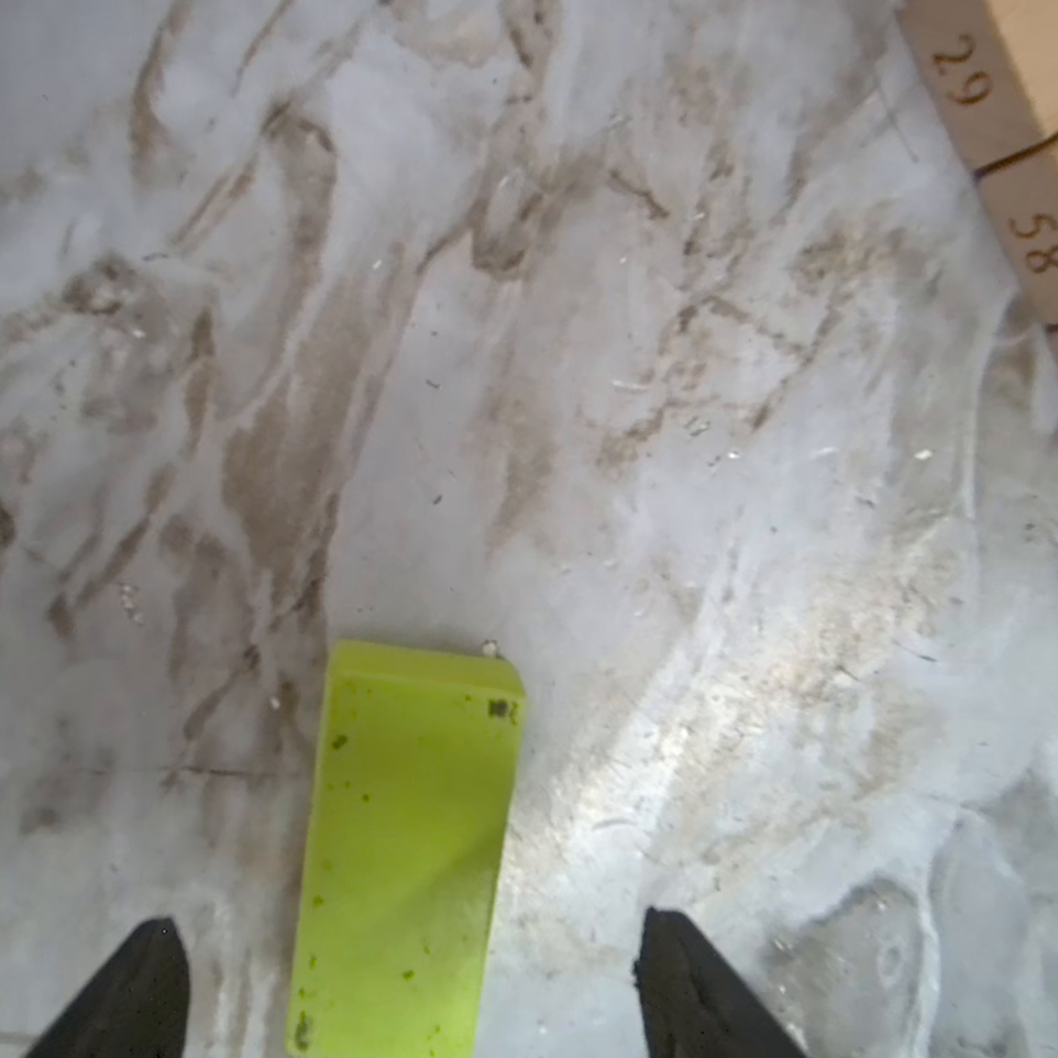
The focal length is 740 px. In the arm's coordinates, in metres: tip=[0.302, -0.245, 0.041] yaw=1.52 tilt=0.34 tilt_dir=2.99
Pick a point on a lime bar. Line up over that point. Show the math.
Lime bar: at (420, 716)
Spot straight below the gripper: (407, 882)
Offset right in the picture ≈ 0.002 m
Offset up in the picture ≈ 0.025 m
Picture right, in the arm's axes = (cos(yaw), sin(yaw)) = (cos(1.52), sin(1.52)) = (0.051, 0.999)
Picture up, in the arm's axes = (-sin(yaw), cos(yaw)) = (-0.999, 0.051)
Move = offset right · picture right + offset up · picture up = 0.002 · (0.051, 0.999) + 0.025 · (-0.999, 0.051) = (-0.025, 0.003) m
Target = tip + move = (0.302, -0.245) + (-0.025, 0.003) = (0.277, -0.242) m
Length of the move = √((-0.025)² + 0.003²) = 0.025 m
Already lined up (within 0.02 m)? 0.025 ≥ 0.02, so no
